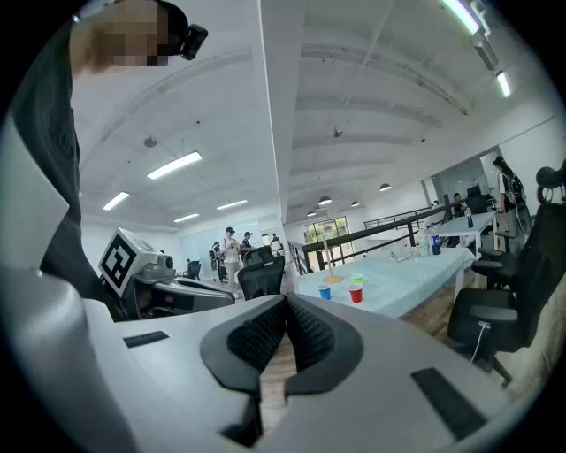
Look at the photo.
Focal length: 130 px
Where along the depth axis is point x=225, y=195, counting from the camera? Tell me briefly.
Point x=225, y=195 lies at roughly 542.6 centimeters from the camera.
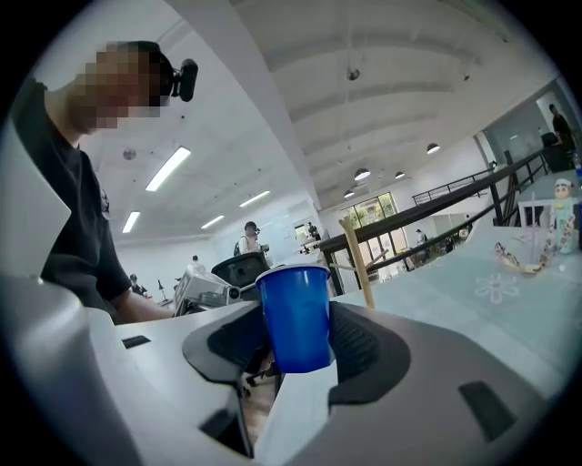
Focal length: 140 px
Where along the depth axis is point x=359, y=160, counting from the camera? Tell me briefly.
Point x=359, y=160 lies at roughly 521.9 centimeters from the camera.
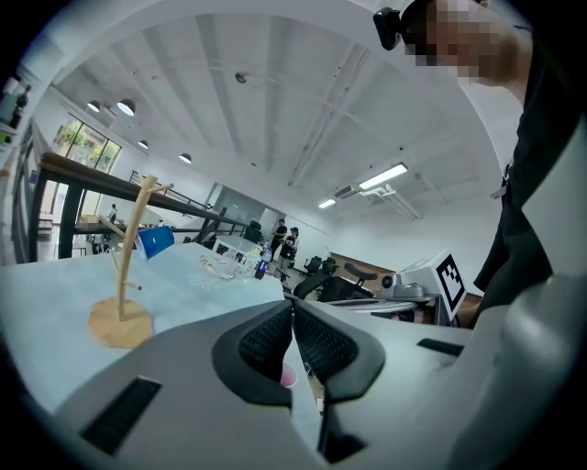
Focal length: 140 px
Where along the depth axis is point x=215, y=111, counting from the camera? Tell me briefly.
Point x=215, y=111 lies at roughly 309.0 centimeters from the camera.
